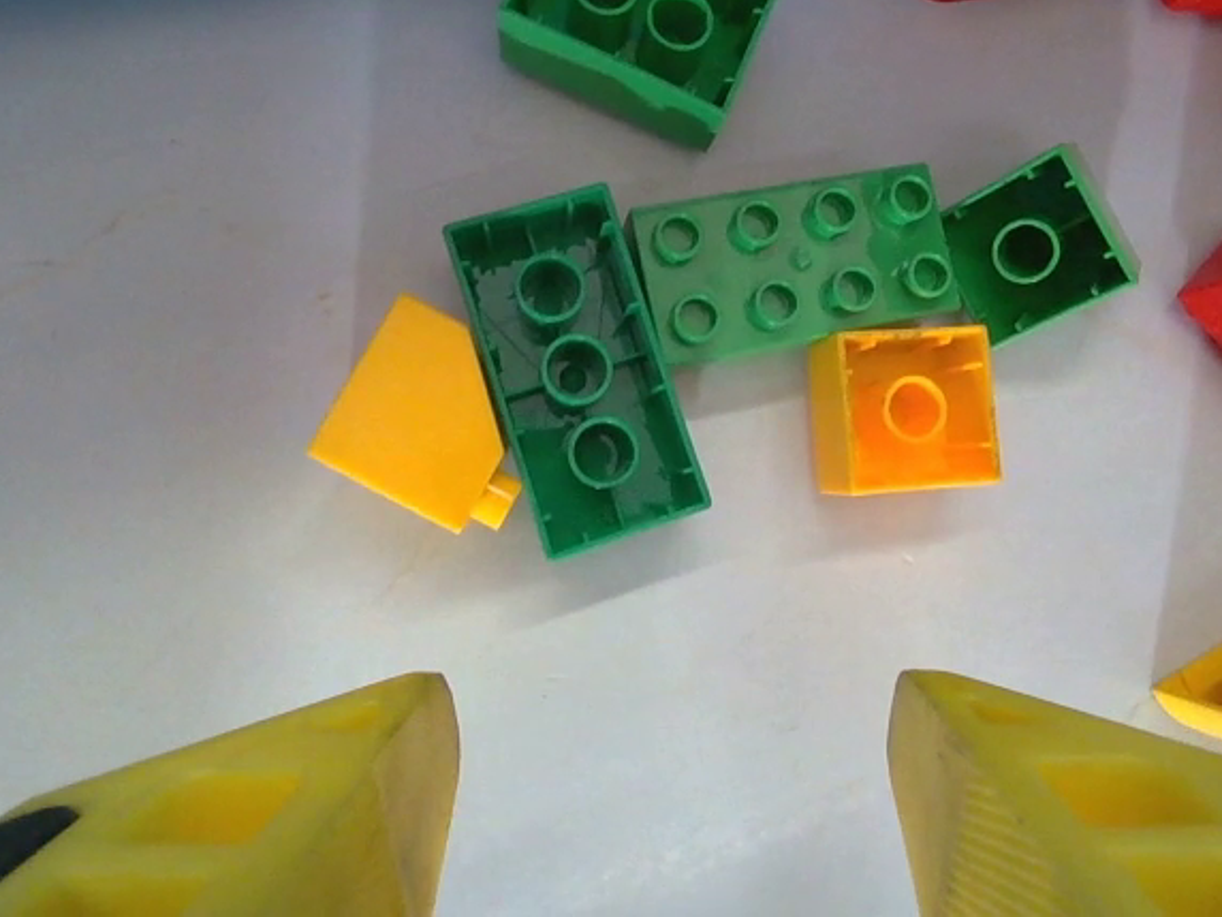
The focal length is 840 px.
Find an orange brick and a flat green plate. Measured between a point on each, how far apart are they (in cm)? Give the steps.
Orange brick: at (904, 409), depth ≈ 16.6 cm
Flat green plate: at (797, 266), depth ≈ 16.4 cm
Difference across the image ≈ 3.5 cm
Depth difference = 16.6 - 16.4 = 0.2 cm
Total distance = √(difference across the image² + depth difference²) = √(3.5² + 0.2²) = 3.5 cm
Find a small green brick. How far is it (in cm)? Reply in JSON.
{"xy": [1037, 244], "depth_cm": 17.6}
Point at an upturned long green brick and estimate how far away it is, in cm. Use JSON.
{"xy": [577, 379], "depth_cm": 15.8}
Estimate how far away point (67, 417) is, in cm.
16.0
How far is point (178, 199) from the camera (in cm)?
16.7
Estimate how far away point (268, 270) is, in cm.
16.8
